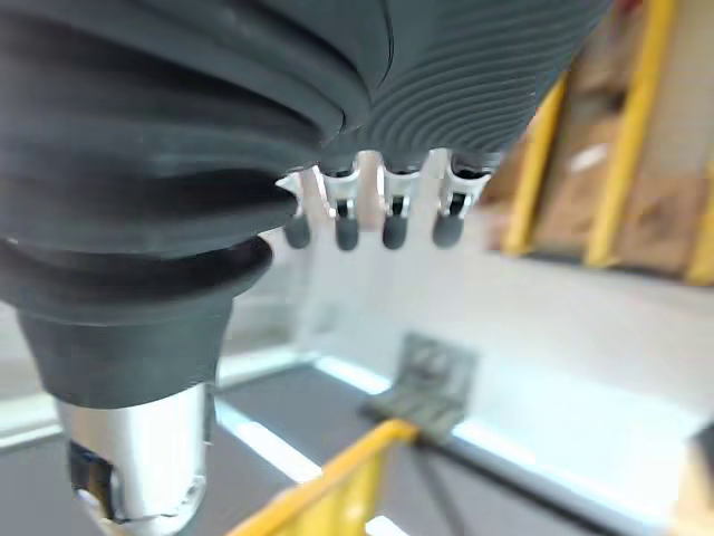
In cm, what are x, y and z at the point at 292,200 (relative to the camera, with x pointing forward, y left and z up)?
(6.8, 1.2, 1.7)

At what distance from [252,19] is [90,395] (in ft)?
0.251

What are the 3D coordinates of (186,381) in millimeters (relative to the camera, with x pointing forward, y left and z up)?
(83, 40, -24)

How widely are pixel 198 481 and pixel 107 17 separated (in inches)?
4.29

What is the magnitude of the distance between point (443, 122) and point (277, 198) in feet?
0.191

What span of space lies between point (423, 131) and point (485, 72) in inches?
1.17

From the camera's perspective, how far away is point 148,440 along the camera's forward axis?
8.1 cm

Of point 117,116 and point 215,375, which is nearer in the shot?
point 117,116

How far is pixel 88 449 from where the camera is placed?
0.261 ft

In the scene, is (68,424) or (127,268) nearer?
(127,268)

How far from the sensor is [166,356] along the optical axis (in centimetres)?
7.5

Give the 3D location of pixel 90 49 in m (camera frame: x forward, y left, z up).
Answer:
(0.037, 0.029, 0.026)

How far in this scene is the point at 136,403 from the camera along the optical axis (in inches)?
2.99

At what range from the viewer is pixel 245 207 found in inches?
2.38

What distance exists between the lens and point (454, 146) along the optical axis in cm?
10.9

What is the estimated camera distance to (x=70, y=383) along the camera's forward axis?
0.067 metres

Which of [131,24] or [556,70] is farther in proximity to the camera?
[556,70]

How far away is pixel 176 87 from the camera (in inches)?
1.77

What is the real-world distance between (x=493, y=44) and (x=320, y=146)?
1.49 inches

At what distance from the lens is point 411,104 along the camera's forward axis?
0.270ft

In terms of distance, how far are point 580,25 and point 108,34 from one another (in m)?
0.075
